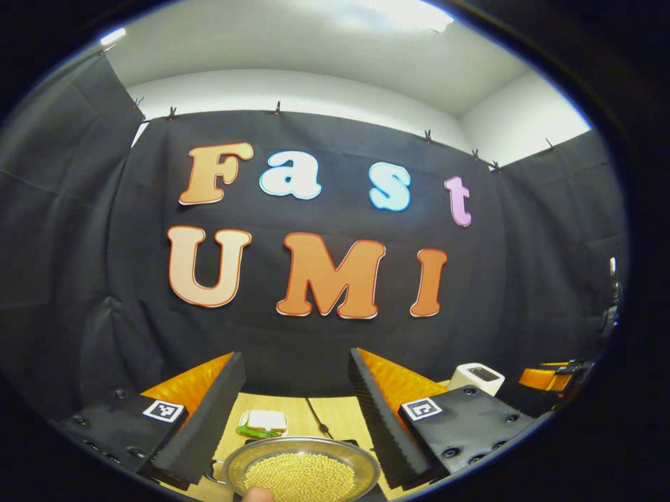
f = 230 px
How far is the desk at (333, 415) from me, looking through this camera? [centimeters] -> It's roughly 55.2 centimeters from the lens.
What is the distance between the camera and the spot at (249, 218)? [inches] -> About 27.7 inches from the camera.
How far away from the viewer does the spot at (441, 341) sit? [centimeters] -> 82.2 centimeters.
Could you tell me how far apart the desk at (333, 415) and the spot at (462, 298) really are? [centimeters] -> Estimated: 73.1 centimeters.
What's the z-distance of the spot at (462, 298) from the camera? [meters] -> Looks like 0.857 meters.
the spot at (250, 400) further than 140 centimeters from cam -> nope
